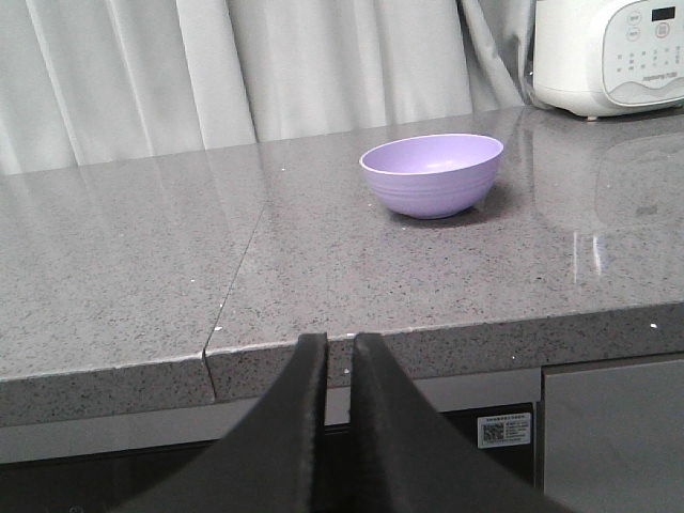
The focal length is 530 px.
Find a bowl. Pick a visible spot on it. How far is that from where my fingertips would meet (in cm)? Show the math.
Where the fingertips would meet: at (340, 372), depth ≈ 12.0 cm
Bowl: at (425, 176), depth ≈ 44.7 cm
Ahead = object depth − fingertip depth = 44.7 − 12.0 = 32.7 cm
Right of the fingertips ≈ 7.2 cm
Down from the fingertips ≈ -8.3 cm
Total distance = √(ahead² + right² + down²) = √(32.7² + 7.2² + (-8.3)²) = 34.5 cm
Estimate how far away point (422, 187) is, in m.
0.454
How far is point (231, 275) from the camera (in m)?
0.451
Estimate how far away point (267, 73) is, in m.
0.912
